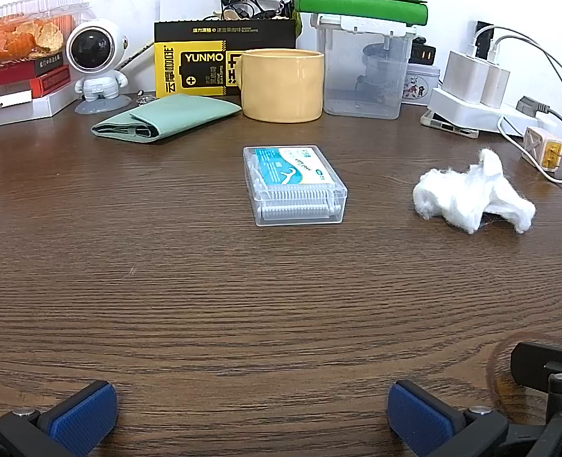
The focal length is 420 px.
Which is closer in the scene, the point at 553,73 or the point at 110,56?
the point at 110,56

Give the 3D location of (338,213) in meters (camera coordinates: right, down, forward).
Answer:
(0.036, -0.010, 0.260)

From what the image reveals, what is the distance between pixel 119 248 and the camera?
0.750 ft

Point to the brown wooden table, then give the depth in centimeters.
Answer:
(129, 278), 20.5 centimeters

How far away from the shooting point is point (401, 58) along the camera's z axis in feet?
1.48

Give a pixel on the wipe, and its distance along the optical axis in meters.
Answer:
(472, 194), 0.259 meters

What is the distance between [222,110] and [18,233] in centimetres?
27.0

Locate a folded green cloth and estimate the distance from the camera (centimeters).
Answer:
(165,119), 39.0 centimeters

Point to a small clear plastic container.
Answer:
(295, 185)

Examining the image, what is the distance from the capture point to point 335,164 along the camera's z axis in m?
0.35

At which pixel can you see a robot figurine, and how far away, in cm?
(95,64), 48.2 cm

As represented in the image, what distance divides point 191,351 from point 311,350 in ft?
0.16

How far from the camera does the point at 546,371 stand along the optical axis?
0.12m

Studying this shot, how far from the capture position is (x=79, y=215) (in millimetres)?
263

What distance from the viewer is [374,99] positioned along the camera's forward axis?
48.1 centimetres

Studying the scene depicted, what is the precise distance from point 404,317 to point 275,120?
31.0cm

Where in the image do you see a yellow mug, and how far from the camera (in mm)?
[282, 84], 429 mm

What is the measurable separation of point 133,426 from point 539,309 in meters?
0.21

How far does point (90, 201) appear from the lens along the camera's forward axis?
0.28 meters

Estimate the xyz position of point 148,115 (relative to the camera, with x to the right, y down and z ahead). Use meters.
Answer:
(-0.127, -0.113, 0.388)

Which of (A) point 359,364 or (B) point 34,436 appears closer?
(B) point 34,436

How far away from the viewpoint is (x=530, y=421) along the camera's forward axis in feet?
0.44
